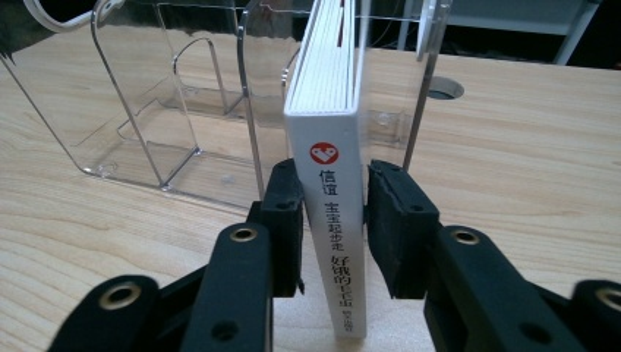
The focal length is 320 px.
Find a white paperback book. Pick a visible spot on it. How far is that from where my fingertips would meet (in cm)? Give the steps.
Where the fingertips would meet: at (335, 194), depth ≈ 11.2 cm
White paperback book: at (322, 103), depth ≈ 7.3 cm
Forward = object depth − fingertip depth = 7.3 − 11.2 = -3.9 cm
Right of the fingertips ≈ -0.6 cm
Down from the fingertips ≈ -2.3 cm
Distance = √(forward² + right² + down²) = √((-3.9)² + (-0.6)² + (-2.3)²) = 4.6 cm
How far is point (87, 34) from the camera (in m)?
0.231
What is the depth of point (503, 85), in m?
0.329
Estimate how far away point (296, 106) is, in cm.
7.4
